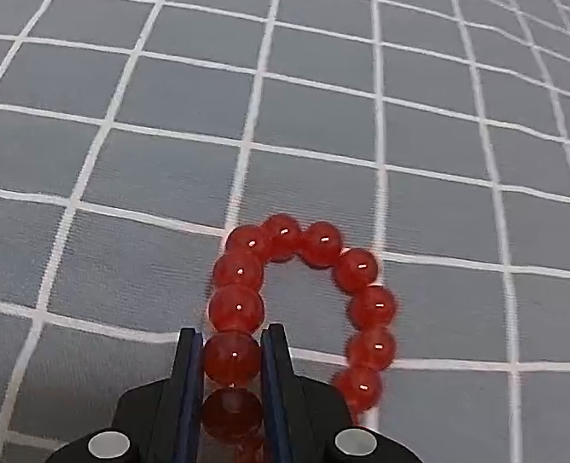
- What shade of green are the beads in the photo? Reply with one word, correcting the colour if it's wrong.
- Red
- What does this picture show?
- A dark gripper is positioned around a string of shiny round beads, which lies on a grey cloth with a white grid pattern.
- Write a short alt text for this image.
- Gripper fingers reaching around a loop of red beads on a checked grey cloth.
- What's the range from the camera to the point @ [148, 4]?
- 21.2 centimetres
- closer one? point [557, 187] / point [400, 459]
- point [400, 459]
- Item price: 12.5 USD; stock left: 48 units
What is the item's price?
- 12.5 USD
